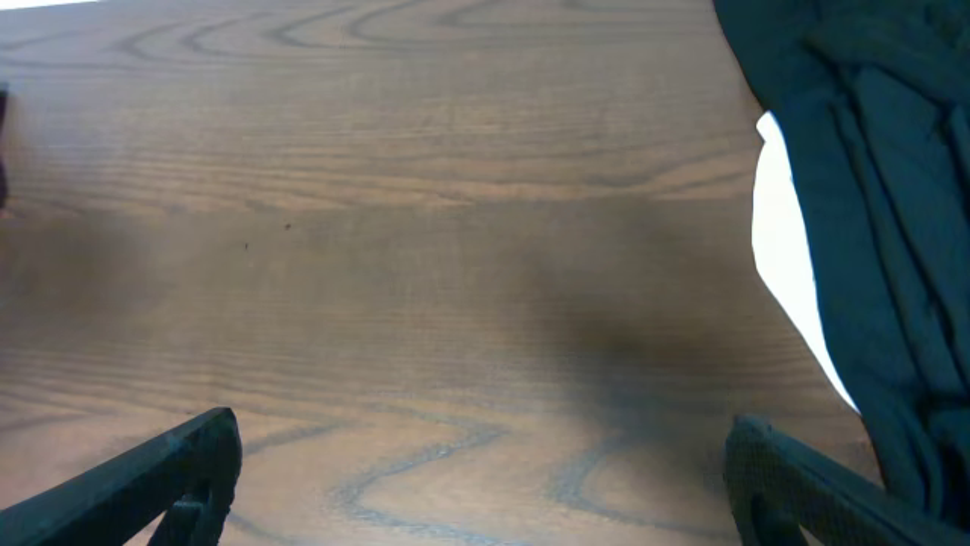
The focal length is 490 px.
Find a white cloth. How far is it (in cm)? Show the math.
Pixel: (779, 241)
Opposite edges: (762, 275), (810, 262)
Apparent size = sqrt((810 - 762)^2 + (275 - 262)^2) = 50 px
Actual size: about 3.3 cm
Depth = focal length * actual size / apparent size = 490 * 3.3 / 50 = 32.3 cm
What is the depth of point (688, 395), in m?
0.31
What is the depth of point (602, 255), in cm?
36.7
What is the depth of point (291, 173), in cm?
44.6
